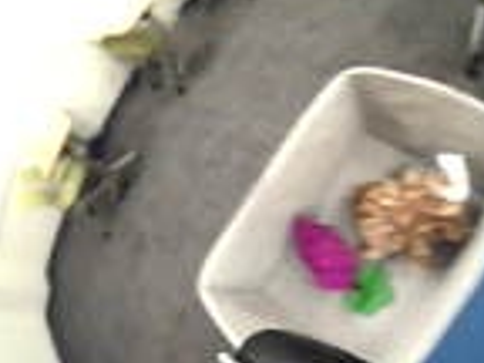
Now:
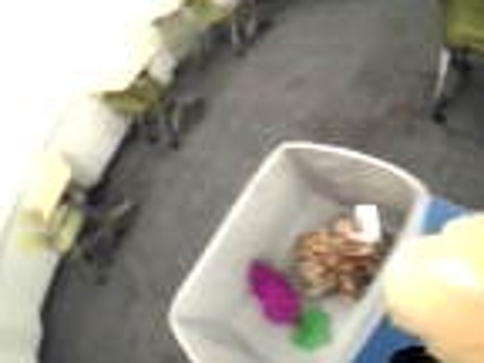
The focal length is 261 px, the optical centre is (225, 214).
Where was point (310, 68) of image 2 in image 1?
[331, 11]
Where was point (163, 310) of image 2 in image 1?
[172, 265]
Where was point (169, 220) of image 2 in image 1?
[177, 170]
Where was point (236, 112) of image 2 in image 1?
[249, 55]
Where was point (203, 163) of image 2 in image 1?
[212, 109]
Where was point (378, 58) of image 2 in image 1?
[404, 6]
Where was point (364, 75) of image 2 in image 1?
[390, 22]
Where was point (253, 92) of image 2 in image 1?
[267, 34]
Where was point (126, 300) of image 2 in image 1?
[133, 255]
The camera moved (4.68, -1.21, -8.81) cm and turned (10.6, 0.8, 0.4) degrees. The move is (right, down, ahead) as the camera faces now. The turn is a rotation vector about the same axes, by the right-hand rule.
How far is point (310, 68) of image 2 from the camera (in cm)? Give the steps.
Match in image 1: (331, 11)
Lens distortion: too large to triangulate
Estimated depth: about 165.8 cm
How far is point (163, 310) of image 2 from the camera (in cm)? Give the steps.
Match in image 1: (172, 265)
Lens distortion: too large to triangulate
Estimated depth: about 148.6 cm
